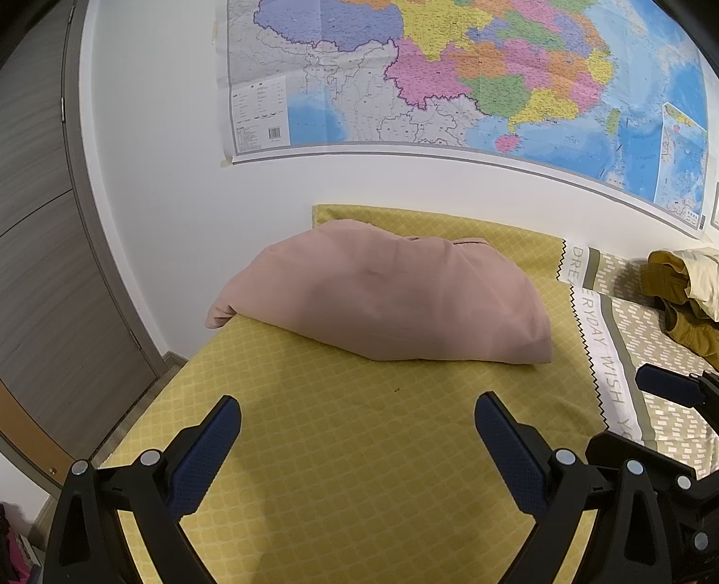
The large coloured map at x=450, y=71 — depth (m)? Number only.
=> 0.302
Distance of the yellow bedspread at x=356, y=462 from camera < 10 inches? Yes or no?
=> yes
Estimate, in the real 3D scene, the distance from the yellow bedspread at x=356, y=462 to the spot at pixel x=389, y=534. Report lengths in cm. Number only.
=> 5.4
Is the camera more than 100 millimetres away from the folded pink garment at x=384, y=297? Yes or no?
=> yes
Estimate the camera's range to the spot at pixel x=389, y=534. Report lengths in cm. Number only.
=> 11.7
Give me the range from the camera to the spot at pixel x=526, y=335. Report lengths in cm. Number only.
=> 21.5
